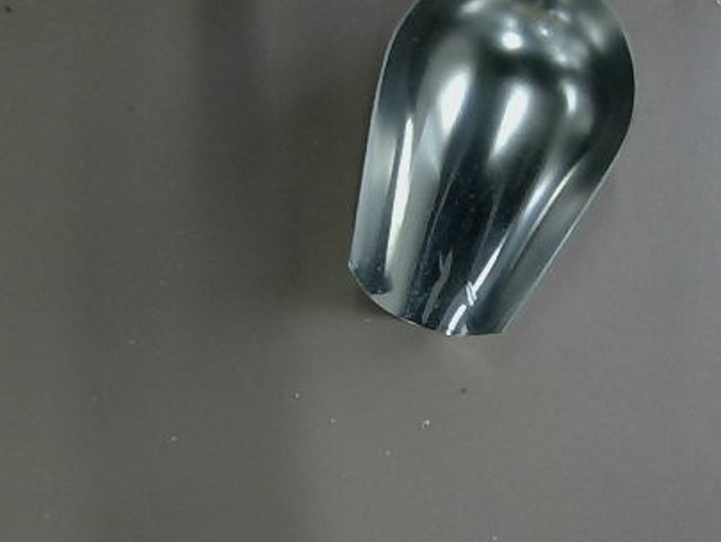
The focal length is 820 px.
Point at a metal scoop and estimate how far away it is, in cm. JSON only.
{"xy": [492, 163], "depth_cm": 32.6}
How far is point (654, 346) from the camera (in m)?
0.35
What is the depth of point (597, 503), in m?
0.35
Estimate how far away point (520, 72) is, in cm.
32.2
